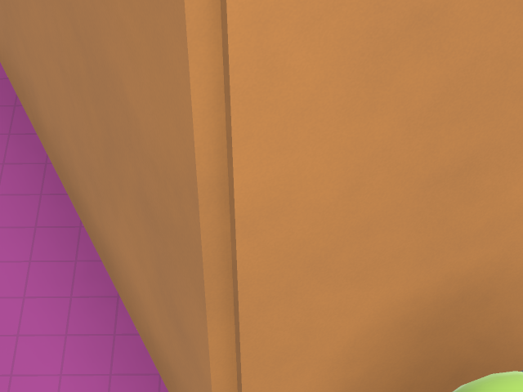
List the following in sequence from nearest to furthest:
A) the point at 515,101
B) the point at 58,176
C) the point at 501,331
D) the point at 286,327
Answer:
the point at 515,101, the point at 286,327, the point at 501,331, the point at 58,176

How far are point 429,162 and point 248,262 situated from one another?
58 millimetres

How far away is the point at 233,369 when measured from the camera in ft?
1.263

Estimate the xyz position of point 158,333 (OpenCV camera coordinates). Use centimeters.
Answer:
(-3.6, 4.8, 44.0)

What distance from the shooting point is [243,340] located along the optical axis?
14.58 inches

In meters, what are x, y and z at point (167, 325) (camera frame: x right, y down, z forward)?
(-0.031, 0.043, 0.419)

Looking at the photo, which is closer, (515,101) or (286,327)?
(515,101)

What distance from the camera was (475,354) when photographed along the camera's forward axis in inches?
17.30

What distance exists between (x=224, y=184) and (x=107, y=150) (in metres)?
0.101

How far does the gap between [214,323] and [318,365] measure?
0.162ft

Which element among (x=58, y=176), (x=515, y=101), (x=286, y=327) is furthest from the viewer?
(x=58, y=176)

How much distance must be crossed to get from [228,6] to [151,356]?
0.218m

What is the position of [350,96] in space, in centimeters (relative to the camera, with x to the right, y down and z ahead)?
(2.3, -2.5, 31.8)

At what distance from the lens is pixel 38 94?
1.679 feet

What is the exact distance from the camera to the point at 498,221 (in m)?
0.388

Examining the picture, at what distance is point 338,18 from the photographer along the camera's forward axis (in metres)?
0.297

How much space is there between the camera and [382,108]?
12.86 inches

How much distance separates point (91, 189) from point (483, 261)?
15.4 centimetres

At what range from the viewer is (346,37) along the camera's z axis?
11.92 inches

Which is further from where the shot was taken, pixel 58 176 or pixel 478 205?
pixel 58 176

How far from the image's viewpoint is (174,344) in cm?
41.9

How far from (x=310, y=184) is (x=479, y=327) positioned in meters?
0.122
